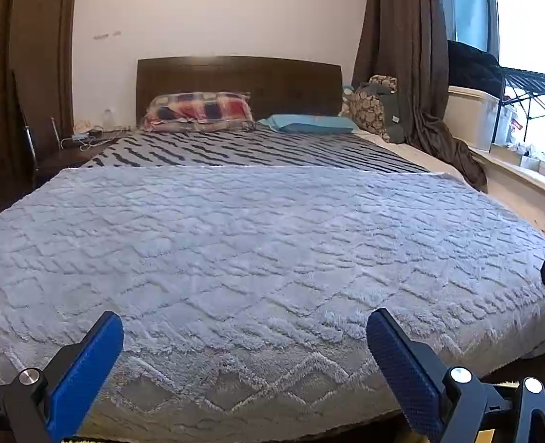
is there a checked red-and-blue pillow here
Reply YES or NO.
YES
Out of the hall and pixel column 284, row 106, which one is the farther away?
I can't tell, because I don't see any hall.
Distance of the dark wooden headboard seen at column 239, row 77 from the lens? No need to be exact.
Approx. 1.9 metres
